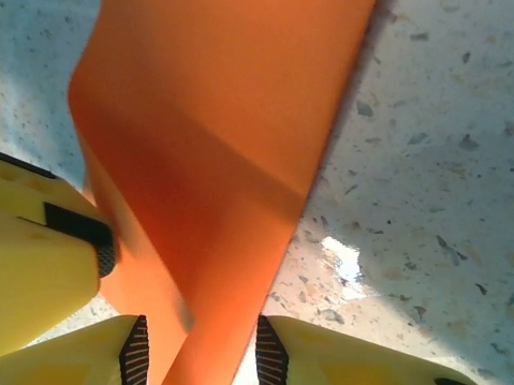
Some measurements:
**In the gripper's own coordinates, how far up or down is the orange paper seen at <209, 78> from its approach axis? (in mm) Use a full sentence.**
Seen from the wrist camera, the orange paper seen at <209, 78> sits off the gripper axis vertically, at 45 mm up.

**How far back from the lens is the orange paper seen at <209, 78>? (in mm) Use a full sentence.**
In camera coordinates, the orange paper seen at <209, 78> has a depth of 118 mm.

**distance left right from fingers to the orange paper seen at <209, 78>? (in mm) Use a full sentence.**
The left/right gap between the gripper fingers and the orange paper seen at <209, 78> measures 2 mm to the right.

